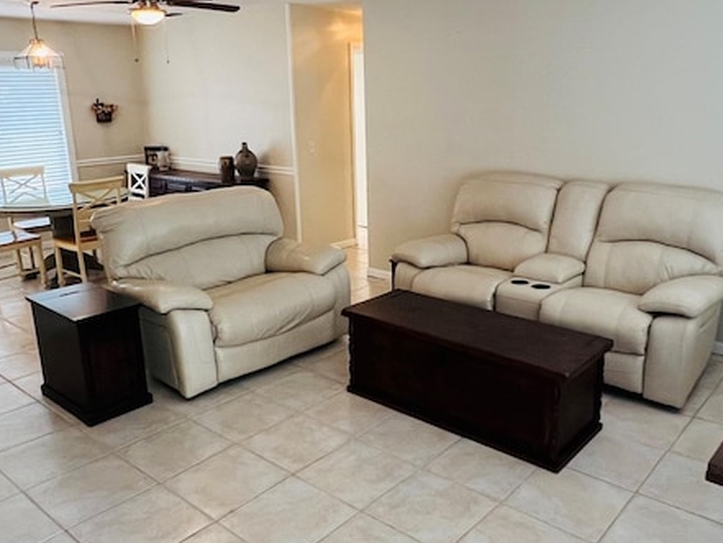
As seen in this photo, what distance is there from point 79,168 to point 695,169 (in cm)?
642

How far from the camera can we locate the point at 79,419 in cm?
334

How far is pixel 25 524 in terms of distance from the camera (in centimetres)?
256

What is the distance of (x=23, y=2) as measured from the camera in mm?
5489

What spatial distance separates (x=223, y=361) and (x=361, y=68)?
4054 millimetres

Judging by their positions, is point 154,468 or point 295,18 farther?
point 295,18

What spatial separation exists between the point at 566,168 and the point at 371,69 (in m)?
1.88

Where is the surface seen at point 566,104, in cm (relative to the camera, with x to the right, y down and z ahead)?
(137, -112, 413)

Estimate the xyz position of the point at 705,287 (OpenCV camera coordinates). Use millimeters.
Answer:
(1766, 84, 3143)

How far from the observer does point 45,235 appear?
20.5 feet

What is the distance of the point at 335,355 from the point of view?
4083 millimetres

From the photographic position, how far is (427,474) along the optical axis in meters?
2.74

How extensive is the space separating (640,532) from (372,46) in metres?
4.08

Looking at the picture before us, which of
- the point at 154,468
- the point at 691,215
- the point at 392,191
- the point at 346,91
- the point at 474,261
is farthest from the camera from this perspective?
the point at 346,91

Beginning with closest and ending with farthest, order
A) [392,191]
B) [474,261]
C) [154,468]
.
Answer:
[154,468] < [474,261] < [392,191]

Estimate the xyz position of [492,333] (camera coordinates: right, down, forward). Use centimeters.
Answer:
(63, 30, 301)

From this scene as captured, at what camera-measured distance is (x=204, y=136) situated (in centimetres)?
702

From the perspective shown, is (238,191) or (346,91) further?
(346,91)

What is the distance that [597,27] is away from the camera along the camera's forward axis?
153 inches

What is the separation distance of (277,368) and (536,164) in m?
2.25

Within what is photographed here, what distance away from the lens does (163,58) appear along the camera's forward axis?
7300 millimetres

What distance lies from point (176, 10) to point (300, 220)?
249cm

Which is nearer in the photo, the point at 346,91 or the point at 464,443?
the point at 464,443
